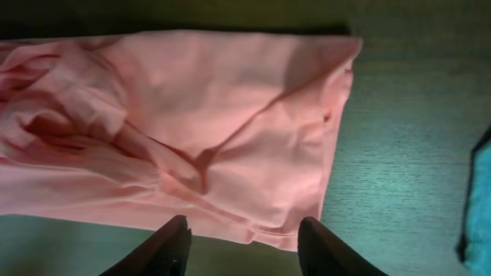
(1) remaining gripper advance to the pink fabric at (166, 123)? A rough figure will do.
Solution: The pink fabric at (166, 123): 11 cm.
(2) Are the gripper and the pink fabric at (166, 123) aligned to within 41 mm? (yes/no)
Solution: No
